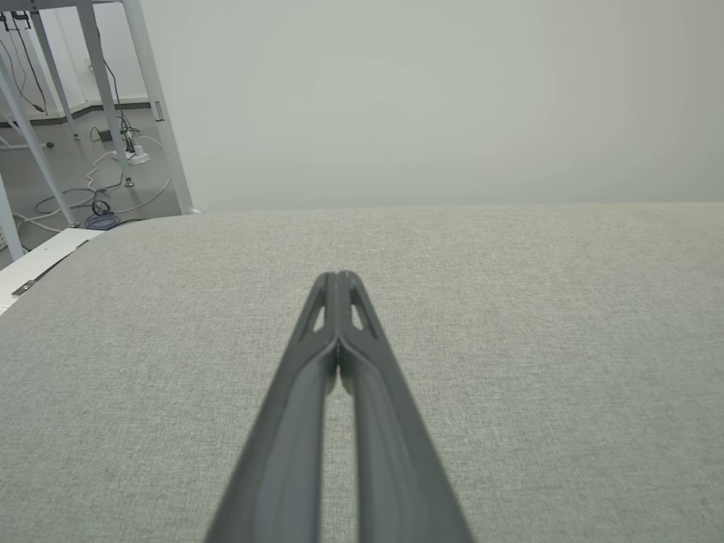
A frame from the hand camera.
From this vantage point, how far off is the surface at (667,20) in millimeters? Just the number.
558

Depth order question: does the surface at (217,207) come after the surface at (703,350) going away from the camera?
yes

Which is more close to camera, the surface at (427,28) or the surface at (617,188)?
surface at (427,28)

